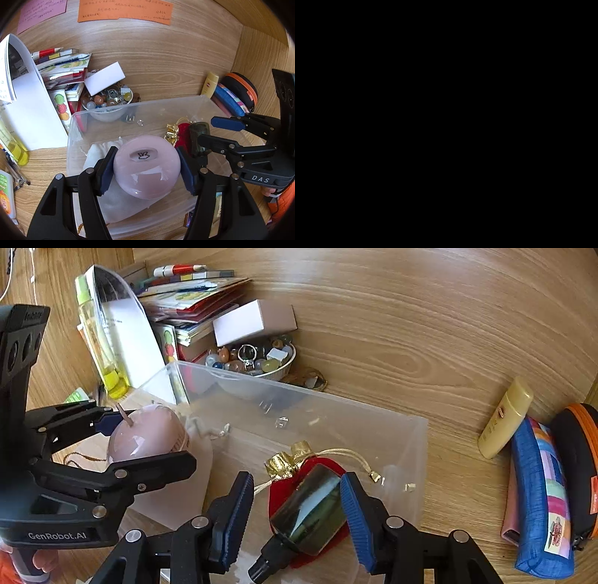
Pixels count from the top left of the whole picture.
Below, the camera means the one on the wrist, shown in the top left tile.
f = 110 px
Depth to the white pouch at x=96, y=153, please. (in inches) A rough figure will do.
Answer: Around 5in.
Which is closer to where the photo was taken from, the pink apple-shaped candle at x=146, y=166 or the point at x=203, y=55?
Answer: The pink apple-shaped candle at x=146, y=166.
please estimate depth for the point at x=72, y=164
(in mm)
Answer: Around 94mm.
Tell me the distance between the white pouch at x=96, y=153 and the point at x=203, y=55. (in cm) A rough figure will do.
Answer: Around 37cm.
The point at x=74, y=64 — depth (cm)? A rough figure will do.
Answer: Around 13cm.
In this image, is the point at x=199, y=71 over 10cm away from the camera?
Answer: Yes.
